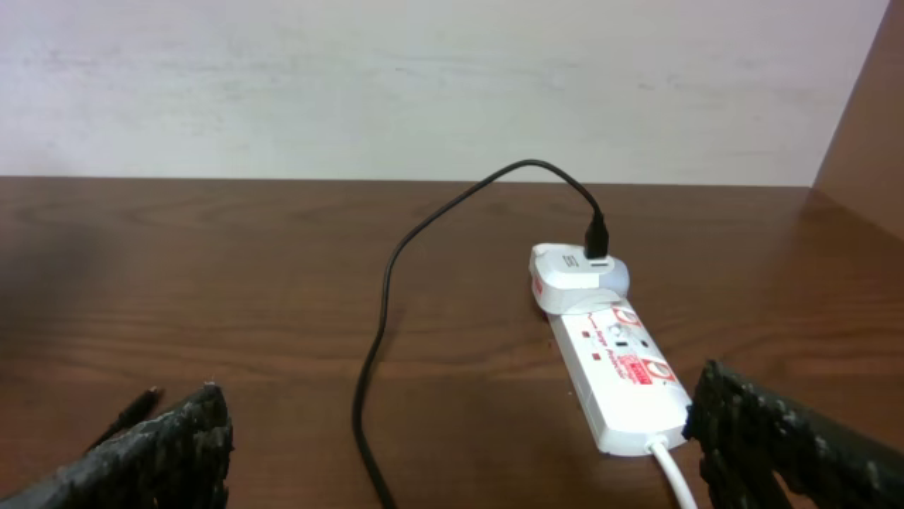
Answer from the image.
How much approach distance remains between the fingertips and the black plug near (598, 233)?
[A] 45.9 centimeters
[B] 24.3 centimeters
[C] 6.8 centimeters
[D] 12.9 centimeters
B
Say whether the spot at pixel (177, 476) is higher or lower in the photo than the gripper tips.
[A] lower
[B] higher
A
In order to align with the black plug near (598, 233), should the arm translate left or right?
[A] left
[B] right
B
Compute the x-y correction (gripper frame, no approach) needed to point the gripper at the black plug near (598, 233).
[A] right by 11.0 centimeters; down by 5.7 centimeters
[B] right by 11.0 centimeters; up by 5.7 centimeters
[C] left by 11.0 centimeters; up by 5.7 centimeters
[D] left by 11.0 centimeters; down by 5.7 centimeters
A
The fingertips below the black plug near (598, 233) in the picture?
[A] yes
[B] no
A
